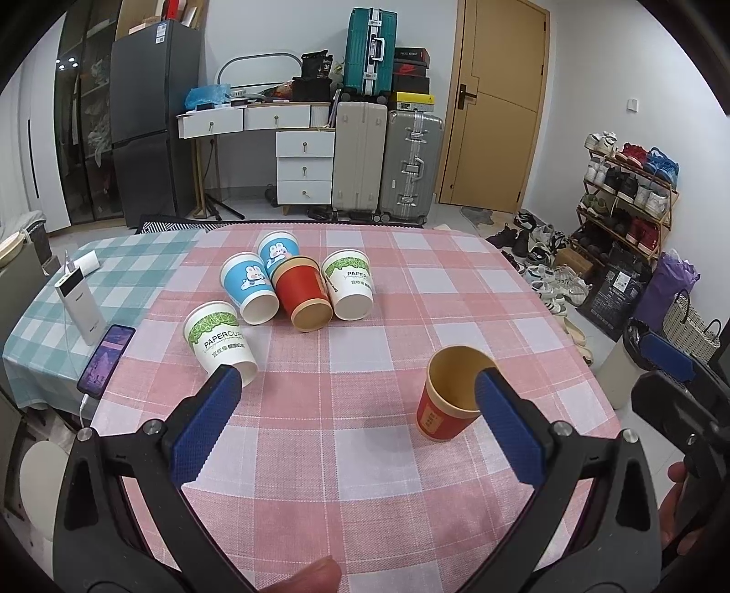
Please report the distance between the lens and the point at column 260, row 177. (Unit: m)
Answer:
2.3 m
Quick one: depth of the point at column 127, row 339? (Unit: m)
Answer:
0.4 m
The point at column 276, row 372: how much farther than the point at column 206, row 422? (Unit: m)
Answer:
0.3 m
